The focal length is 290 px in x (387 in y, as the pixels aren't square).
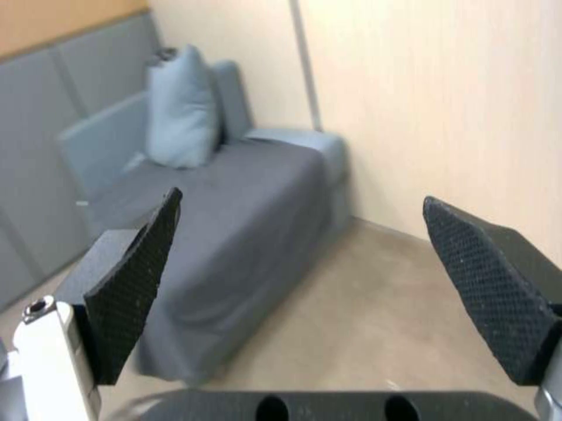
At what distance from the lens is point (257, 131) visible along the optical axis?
1.342 m

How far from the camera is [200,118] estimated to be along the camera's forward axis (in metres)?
1.262

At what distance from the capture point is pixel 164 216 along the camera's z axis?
108 mm

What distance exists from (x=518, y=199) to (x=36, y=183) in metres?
2.162

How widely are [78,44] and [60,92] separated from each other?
22.6cm

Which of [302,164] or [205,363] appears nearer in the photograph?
[205,363]

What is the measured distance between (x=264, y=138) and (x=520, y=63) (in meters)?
0.850

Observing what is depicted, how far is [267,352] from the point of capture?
33.42 inches

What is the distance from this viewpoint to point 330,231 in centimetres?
106.8

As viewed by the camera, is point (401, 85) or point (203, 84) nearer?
point (401, 85)

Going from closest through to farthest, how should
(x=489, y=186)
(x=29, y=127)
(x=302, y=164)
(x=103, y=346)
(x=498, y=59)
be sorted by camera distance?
(x=103, y=346)
(x=498, y=59)
(x=489, y=186)
(x=302, y=164)
(x=29, y=127)

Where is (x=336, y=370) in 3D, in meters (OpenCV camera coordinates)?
(0.136, 0.307, 0.740)

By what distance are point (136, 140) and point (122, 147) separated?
0.085 meters

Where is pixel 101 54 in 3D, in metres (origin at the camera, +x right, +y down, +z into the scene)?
(-1.082, -0.700, 1.698)

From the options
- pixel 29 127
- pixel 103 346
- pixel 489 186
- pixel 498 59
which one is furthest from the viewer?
pixel 29 127

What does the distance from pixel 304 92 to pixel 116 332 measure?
1.099 m

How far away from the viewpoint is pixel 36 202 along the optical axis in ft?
5.298

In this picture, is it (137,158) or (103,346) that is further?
(137,158)

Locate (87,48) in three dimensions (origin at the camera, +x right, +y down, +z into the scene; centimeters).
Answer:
(-113.4, -70.4, 165.1)

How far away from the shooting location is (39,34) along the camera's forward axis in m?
1.501

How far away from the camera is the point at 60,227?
170.1 centimetres

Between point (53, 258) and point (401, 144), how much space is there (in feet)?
6.410

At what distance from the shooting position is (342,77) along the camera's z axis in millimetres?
954
